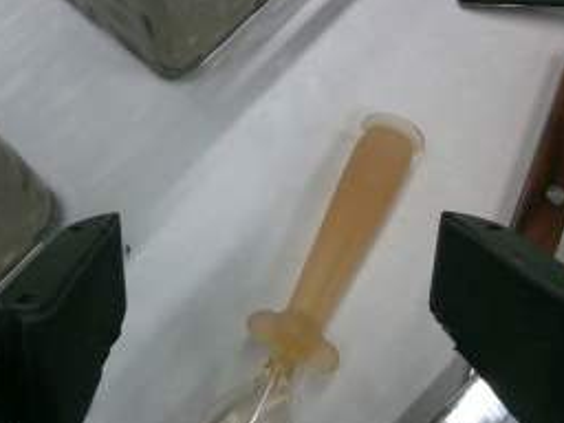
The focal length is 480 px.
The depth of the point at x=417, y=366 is 5.8 inches.
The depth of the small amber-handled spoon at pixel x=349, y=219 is 5.8 inches.
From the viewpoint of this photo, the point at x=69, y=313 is 2.7 inches away.
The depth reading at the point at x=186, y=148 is 6.3 inches.
